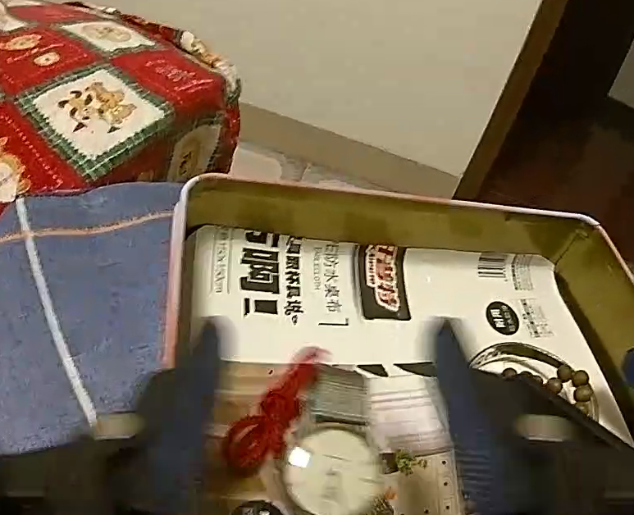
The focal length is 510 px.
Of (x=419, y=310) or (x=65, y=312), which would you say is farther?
(x=419, y=310)

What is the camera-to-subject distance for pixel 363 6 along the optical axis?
3.647ft

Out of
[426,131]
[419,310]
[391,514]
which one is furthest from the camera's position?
[426,131]

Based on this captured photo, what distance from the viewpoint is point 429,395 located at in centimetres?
19.0

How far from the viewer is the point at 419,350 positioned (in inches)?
8.05

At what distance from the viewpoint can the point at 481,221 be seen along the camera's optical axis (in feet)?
0.714

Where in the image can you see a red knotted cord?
(271, 413)

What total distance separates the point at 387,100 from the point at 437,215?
1.136m

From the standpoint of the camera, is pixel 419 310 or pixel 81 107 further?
pixel 81 107

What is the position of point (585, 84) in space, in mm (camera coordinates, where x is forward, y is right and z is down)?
(2545, 1587, -983)

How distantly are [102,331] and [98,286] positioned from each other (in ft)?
0.068

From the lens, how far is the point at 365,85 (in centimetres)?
125.2

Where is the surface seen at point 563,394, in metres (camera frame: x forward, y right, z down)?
(0.190, 0.102, 0.060)

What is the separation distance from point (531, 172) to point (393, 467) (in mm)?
1790

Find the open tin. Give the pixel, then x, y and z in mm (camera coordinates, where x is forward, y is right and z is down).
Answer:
[402,208], at (203, 35, -20)

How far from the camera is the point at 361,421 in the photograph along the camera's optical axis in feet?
0.541

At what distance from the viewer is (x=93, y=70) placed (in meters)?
0.321

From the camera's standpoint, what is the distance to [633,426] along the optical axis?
0.190 meters

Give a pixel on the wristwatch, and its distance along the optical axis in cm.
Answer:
(332, 471), 14.5 cm

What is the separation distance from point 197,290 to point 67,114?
0.171 m
